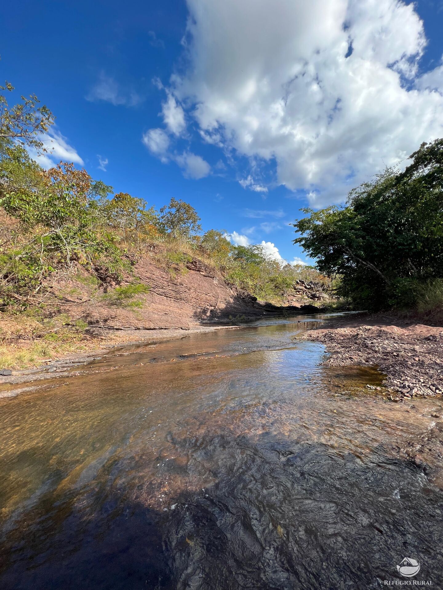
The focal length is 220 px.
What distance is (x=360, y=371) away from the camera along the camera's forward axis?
205 inches

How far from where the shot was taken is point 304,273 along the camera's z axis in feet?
186

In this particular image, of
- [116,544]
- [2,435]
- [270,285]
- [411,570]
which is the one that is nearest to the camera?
[411,570]

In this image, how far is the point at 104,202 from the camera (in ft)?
69.3

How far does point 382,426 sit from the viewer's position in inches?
110

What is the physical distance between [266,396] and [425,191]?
14002 mm

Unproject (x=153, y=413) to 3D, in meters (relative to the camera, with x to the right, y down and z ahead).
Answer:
(-1.14, 1.97, 3.72)

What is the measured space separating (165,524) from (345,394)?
344 centimetres

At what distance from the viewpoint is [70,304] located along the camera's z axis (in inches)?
444

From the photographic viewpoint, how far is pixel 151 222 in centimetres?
2330

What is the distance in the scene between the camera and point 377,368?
5.23 metres

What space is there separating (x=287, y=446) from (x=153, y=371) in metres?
4.64

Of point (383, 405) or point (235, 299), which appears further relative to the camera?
point (235, 299)

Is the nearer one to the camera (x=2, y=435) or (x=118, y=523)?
(x=118, y=523)

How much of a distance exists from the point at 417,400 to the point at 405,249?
13308mm

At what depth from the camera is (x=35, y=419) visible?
3.73m

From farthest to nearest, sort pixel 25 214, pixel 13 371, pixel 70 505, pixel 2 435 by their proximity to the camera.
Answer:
pixel 25 214 → pixel 13 371 → pixel 2 435 → pixel 70 505

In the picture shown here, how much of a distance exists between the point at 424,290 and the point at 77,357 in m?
16.1

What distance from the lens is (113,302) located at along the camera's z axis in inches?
502

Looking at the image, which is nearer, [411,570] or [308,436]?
[411,570]

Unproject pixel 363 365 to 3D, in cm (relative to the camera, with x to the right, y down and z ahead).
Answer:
(351, 176, 555)

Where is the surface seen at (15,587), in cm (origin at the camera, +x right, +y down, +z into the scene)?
(-130, 185, 142)

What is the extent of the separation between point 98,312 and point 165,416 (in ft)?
35.8
